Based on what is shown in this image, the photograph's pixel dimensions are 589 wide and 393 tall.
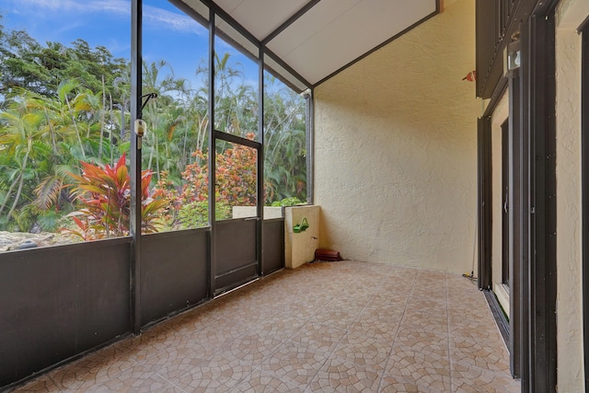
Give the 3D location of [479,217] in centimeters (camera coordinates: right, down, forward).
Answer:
(221, 25, 345)

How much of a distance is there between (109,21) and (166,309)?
2.40 metres

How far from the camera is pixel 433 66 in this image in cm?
424

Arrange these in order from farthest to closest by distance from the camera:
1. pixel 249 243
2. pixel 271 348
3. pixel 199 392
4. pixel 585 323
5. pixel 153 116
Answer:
pixel 249 243
pixel 153 116
pixel 271 348
pixel 199 392
pixel 585 323

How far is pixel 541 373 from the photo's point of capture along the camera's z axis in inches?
54.7

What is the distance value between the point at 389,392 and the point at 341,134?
12.8 feet

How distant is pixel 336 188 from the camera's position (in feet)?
16.2

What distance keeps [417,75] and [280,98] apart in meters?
2.10

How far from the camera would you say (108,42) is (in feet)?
7.17

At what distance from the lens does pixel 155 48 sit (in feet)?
8.25

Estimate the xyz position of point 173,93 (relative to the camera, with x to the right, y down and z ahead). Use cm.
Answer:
(-114, -97, 272)

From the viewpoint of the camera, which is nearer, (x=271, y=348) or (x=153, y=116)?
(x=271, y=348)

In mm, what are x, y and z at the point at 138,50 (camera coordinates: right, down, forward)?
(-1250, -1173, 2307)

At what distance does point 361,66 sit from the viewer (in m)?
4.73

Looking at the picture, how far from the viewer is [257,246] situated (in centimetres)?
387

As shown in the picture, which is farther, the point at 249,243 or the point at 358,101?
the point at 358,101

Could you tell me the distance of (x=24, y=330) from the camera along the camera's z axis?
1.75 meters

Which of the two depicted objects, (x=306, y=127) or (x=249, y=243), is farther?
(x=306, y=127)

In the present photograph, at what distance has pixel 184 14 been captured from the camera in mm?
2828

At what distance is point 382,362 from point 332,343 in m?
0.38

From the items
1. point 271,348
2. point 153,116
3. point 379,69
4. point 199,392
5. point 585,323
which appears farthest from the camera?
point 379,69

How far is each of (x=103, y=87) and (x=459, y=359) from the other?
10.6 feet

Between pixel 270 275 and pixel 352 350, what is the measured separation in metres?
2.05
